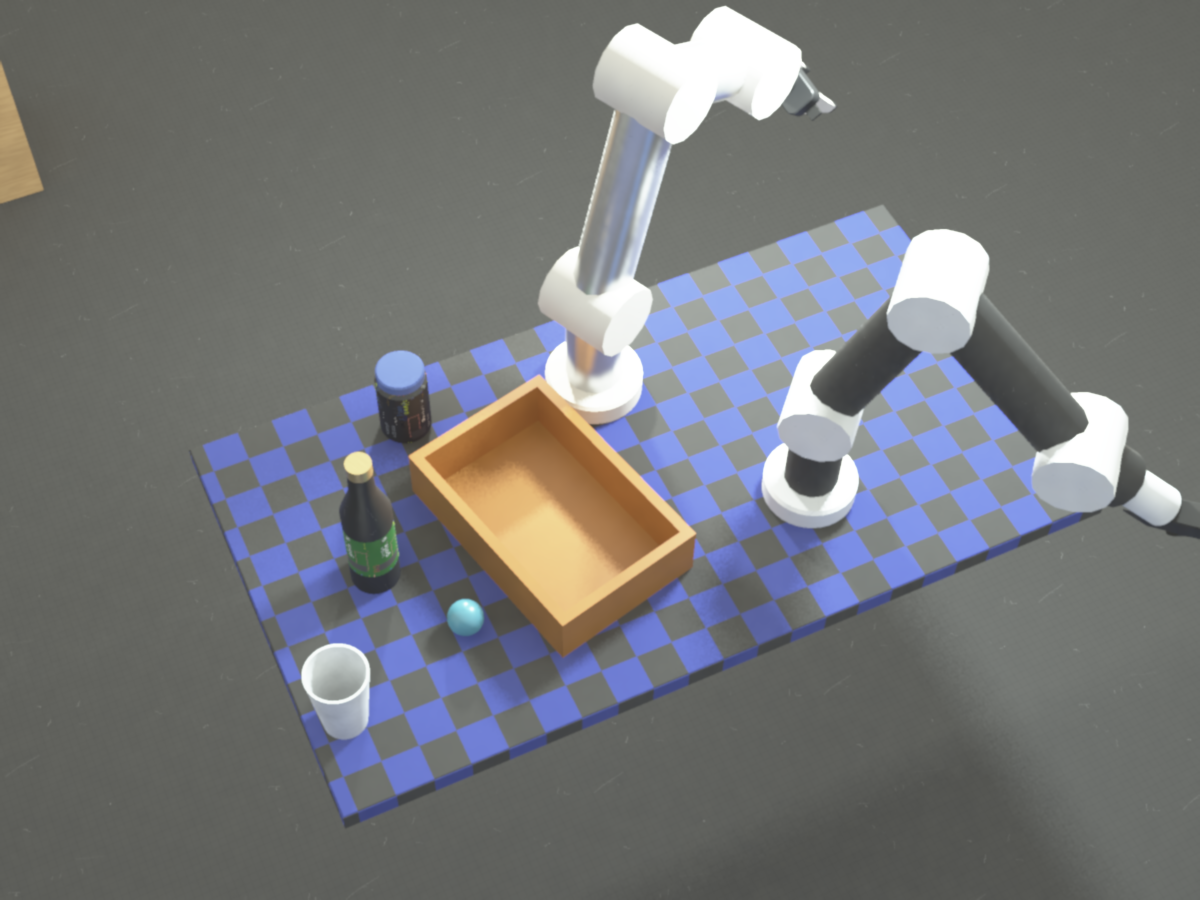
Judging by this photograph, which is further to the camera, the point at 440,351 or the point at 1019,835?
the point at 440,351

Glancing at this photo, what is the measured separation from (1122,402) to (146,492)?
166.5cm

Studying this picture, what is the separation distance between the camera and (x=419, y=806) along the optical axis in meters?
2.731

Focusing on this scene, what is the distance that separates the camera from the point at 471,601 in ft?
7.050

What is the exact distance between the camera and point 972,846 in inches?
106.57

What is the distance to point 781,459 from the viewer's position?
7.462ft

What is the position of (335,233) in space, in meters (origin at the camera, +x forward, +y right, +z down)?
(3.379, -0.485, -0.397)

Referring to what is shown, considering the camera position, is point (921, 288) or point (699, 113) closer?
point (921, 288)

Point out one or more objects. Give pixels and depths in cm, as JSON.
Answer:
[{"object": "cup", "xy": [337, 683], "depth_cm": 208.4}, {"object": "bottle", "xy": [368, 529], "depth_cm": 208.2}]

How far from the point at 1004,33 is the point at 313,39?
1.388 meters

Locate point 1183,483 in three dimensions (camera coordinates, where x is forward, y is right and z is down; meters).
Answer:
(3.085, 0.977, 0.056)

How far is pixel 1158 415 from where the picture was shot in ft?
10.387

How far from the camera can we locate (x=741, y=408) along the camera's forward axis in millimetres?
2362

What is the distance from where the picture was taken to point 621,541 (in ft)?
7.349

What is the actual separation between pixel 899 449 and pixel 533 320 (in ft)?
3.564

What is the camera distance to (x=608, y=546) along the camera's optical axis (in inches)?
88.02

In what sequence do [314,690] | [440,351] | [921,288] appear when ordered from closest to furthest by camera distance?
[921,288] < [314,690] < [440,351]

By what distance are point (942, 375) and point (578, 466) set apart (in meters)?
0.496
